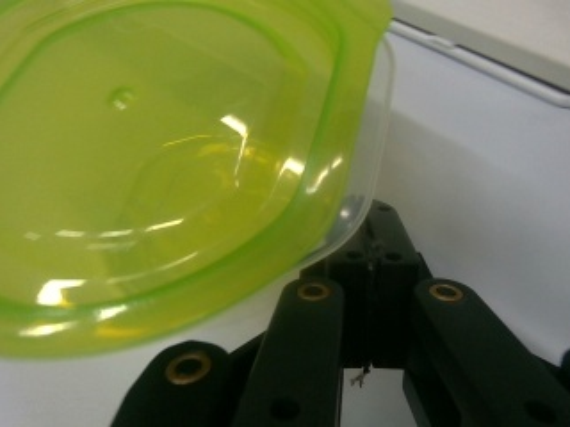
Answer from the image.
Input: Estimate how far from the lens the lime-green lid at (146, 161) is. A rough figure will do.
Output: Its depth is about 14 cm.
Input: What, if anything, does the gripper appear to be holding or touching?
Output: The gripper appears to be at the rim of a clear plastic container with a translucent green lid.
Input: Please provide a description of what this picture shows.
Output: The picture shows a translucent yellow-green lid on a clear plastic container, with a black robotic gripper at its edge, above a white surface.
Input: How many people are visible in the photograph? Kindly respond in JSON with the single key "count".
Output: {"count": 0}
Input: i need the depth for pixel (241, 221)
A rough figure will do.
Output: Estimated at 12 cm.
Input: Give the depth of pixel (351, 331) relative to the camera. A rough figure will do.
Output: Pixel (351, 331) sits about 8 cm away.
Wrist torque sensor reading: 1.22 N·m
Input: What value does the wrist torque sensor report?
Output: The wrist torque sensor reports 1.22 N·m.
